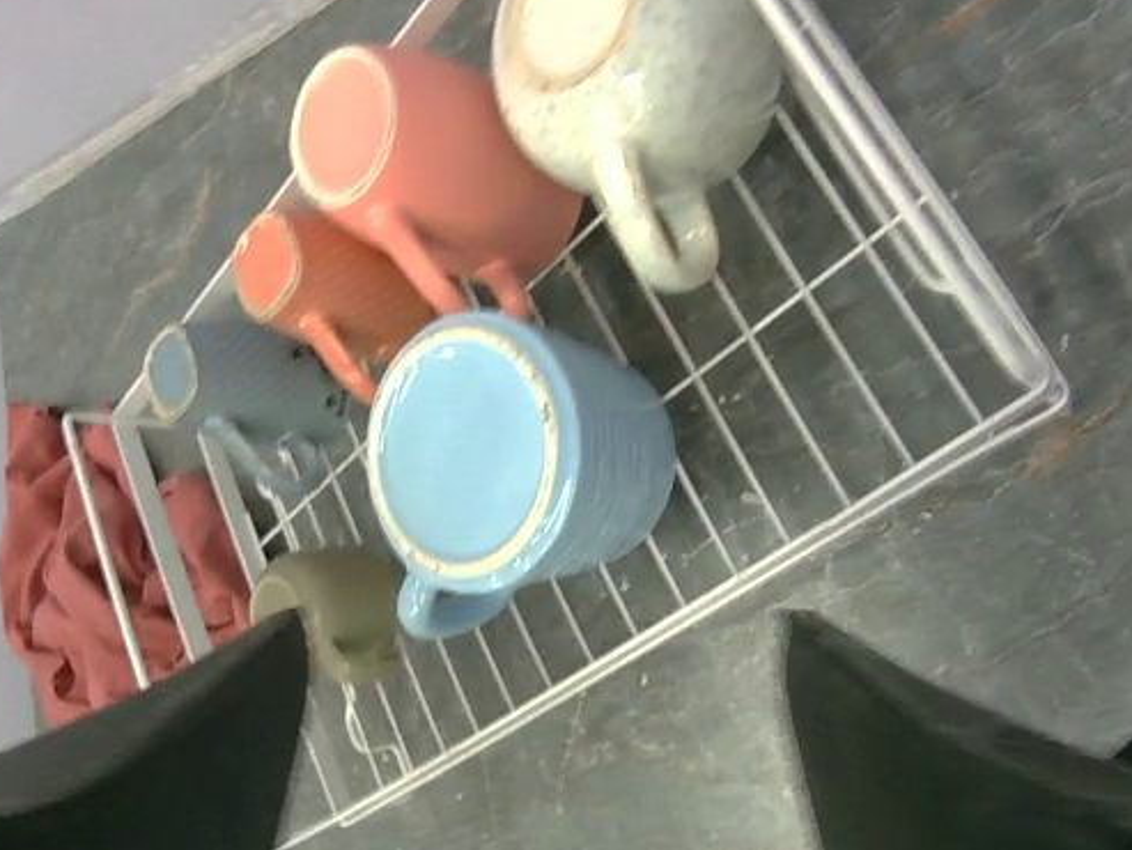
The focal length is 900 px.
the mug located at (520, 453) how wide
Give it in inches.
4.8 inches.

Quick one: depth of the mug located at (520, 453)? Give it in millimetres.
308 millimetres.

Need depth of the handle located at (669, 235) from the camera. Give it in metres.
0.335 metres.

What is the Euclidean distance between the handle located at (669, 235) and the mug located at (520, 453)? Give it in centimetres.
10.4 centimetres.

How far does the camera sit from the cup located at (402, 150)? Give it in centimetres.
31.8 centimetres.

